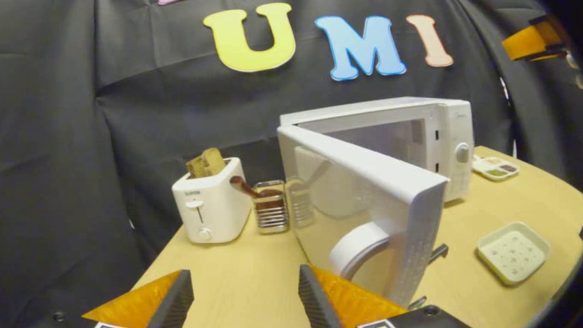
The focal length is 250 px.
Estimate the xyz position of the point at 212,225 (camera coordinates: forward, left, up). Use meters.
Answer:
(0.485, 0.168, -0.152)

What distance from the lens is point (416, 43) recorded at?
2.803 feet

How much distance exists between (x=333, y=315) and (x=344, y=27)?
103.1cm

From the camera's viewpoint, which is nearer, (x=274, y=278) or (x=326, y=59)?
(x=274, y=278)

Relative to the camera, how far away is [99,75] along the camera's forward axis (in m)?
0.648

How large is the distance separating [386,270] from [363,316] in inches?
2.13

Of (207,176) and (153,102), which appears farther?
(153,102)

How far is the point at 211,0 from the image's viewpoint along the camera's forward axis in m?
0.735

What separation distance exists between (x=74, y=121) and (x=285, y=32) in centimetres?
84.7

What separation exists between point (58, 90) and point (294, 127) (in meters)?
0.781

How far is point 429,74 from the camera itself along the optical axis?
0.883 meters

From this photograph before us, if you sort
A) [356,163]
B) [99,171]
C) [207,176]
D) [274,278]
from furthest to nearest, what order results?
1. [99,171]
2. [207,176]
3. [274,278]
4. [356,163]

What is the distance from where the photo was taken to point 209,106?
771 millimetres

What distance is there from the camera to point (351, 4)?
0.807 m

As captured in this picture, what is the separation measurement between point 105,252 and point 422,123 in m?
1.024

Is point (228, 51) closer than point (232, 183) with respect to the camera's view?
No

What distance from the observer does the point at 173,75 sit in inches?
28.55

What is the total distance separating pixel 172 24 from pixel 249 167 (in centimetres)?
71.9

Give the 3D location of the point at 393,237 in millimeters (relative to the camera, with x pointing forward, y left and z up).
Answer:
(126, -61, -47)

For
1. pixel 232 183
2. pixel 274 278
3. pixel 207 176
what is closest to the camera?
pixel 274 278

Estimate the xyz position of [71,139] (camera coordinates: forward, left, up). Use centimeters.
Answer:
(52.7, 69.0, 9.2)

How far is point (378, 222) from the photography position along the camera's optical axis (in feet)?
0.463

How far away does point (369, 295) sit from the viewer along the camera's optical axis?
0.340ft
